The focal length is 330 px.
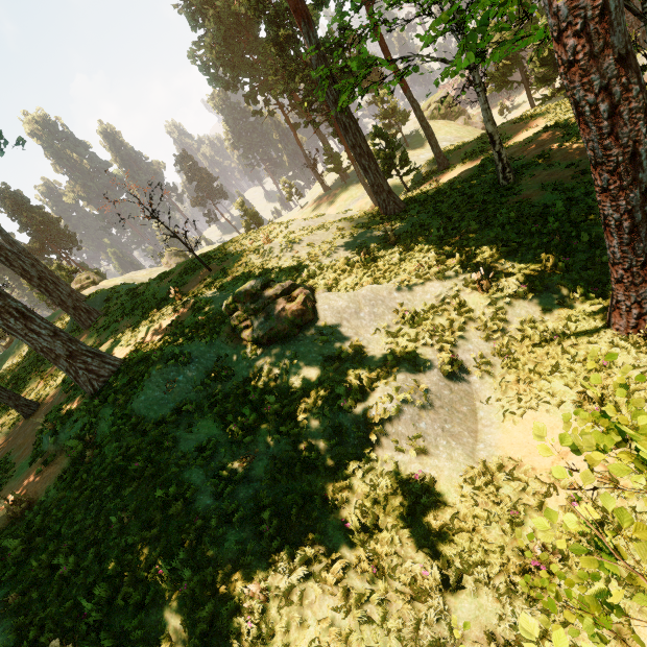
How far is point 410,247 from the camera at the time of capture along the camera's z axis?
1341 centimetres

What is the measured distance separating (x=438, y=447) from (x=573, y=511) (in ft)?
8.12

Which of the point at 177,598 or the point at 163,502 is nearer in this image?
the point at 177,598

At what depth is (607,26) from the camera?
462 cm

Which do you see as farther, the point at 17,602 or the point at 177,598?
the point at 17,602

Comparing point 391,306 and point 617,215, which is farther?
point 391,306

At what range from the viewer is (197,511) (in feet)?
24.2

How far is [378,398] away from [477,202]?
11681mm

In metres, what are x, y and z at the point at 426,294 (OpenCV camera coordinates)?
(3.29, -0.93, 10.75)

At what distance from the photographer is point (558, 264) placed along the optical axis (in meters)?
9.44

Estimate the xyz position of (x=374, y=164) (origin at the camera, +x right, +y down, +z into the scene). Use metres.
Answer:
(2.60, -8.22, 17.28)

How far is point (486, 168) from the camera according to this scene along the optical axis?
1786 centimetres

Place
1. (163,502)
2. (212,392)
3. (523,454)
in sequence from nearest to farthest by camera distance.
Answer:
(523,454) → (163,502) → (212,392)

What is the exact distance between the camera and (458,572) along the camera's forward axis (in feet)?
18.3

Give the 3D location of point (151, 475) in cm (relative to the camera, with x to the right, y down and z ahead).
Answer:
(-447, 395, 863)

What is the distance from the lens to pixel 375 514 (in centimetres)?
667

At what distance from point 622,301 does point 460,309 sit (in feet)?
12.1

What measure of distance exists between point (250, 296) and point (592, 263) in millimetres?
9697

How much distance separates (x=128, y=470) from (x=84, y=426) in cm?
403

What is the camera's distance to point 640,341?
7.22 m

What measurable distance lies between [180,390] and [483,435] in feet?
29.7

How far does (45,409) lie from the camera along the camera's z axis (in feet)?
54.9

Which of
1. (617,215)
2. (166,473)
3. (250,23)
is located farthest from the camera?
(250,23)
